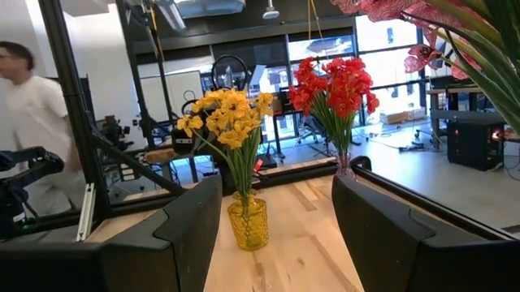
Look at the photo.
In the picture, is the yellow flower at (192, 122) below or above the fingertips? above
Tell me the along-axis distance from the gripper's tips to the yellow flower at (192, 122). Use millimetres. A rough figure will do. approx. 283 millimetres
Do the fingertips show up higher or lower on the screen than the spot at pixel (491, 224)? higher
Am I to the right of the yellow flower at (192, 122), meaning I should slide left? yes
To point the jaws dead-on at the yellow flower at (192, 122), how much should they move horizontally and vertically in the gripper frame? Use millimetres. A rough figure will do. left: 110 millimetres, down: 54 millimetres
